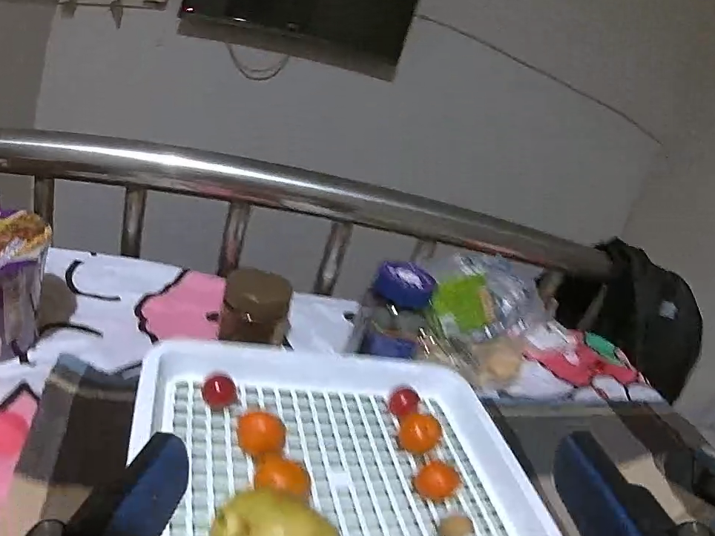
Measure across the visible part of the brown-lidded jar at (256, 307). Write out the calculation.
True size ≈ 6.6 cm
Edges: (223, 302), (287, 312)
Size in the image = √((287 − 223)² + (312 − 302)²) = 65 px
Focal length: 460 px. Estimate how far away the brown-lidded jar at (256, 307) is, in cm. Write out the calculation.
Depth = focal length × true size ÷ size in the image = 460 × 6.6 ÷ 65 = 46.7 cm
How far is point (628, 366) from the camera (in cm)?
74.4
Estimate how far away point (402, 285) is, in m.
0.438
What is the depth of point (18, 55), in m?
0.940
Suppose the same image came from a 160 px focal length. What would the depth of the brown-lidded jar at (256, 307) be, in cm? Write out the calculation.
Depth = focal length × true size ÷ size in the image = 160 × 6.6 ÷ 65 = 16.2 cm
